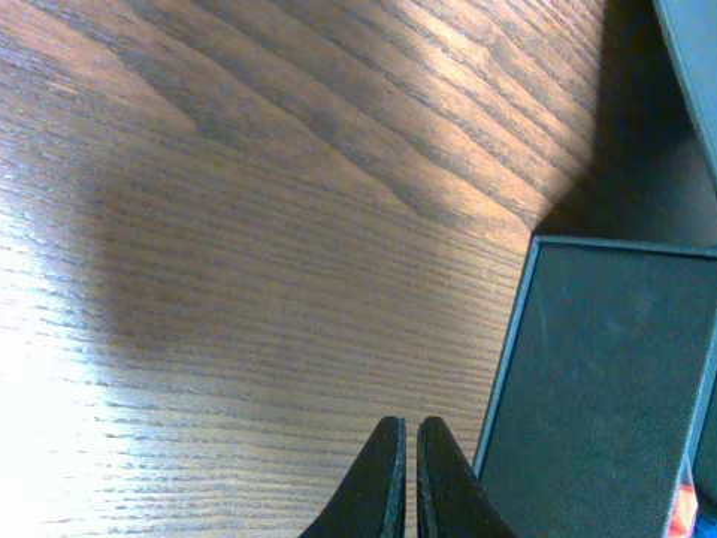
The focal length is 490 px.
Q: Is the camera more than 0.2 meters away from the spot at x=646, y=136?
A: Yes.
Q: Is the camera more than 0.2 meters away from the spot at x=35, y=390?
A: No.
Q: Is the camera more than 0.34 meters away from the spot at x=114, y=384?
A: No.
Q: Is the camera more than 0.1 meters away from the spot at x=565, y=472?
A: Yes.
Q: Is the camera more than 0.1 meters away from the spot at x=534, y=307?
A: Yes.
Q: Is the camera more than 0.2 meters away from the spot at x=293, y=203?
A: No.
